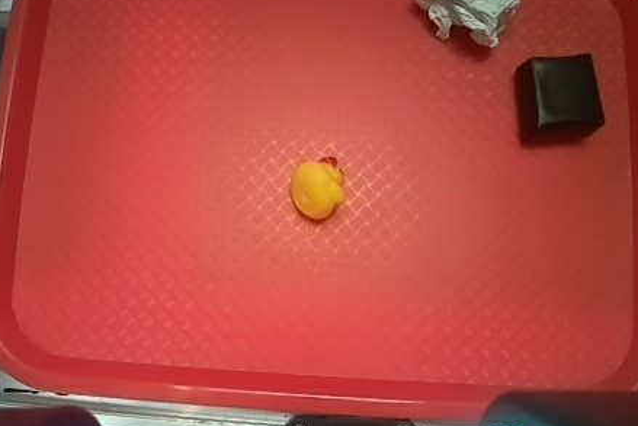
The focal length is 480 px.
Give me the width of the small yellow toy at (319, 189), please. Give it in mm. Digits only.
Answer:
35
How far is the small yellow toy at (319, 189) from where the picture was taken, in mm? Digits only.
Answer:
308
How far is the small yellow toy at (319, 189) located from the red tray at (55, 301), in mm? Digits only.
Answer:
190
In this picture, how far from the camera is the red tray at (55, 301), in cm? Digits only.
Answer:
31.9
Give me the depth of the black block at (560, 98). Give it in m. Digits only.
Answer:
0.301
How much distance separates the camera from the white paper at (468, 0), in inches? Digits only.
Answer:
12.0
